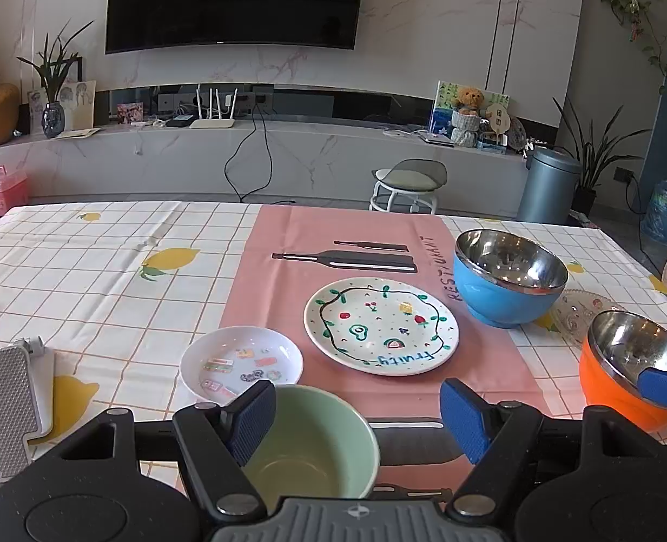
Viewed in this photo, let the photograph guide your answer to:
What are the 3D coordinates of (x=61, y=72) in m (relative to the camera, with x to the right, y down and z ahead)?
(-1.419, -1.042, 1.556)

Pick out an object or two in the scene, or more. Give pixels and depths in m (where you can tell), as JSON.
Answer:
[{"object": "pale green bowl", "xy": [321, 447], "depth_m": 0.240}, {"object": "orange steel-lined bowl", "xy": [626, 368]}, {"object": "checked lemon tablecloth", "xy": [85, 276], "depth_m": 0.423}, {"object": "stool", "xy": [410, 184], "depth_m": 1.539}, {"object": "small white dish", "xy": [240, 361], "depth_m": 0.327}, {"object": "blue steel-lined bowl", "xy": [510, 279]}]

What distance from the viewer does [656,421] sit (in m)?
0.22

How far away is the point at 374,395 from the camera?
31.4 centimetres

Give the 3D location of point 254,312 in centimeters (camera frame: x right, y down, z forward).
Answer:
(-7.9, 4.1, 39.6)

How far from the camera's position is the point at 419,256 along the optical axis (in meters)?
0.54

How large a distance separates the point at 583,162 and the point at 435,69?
927mm

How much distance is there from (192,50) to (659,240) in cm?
296.7

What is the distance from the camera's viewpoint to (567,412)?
0.30 m

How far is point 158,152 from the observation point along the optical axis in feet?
5.54

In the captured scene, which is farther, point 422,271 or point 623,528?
point 422,271

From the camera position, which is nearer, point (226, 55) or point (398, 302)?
point (398, 302)

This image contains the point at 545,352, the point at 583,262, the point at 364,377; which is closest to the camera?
the point at 364,377

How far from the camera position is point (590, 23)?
1610 mm

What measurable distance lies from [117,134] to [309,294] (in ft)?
5.54

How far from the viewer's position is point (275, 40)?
5.299 feet

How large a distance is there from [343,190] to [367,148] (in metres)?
0.22

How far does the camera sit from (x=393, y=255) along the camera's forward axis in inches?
20.56
